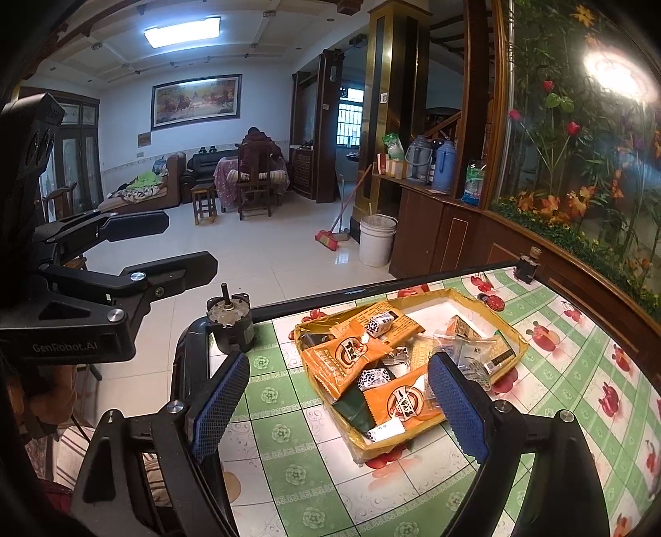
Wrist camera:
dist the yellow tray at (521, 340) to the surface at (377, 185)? roughly 2.019 metres
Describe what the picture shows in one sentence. A black gripper with blue pads reaches over a table with a green and white fruit-patterned cloth, where a yellow container holds packaged snacks, with a tiled living room in the background.
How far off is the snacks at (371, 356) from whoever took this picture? roughly 0.259 metres
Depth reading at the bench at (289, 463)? roughly 0.198 metres
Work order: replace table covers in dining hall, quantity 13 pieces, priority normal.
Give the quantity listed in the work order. 13 pieces
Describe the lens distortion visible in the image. Wide-angle, fisheye-like distortion
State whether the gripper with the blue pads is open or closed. Open
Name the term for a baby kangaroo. Joey
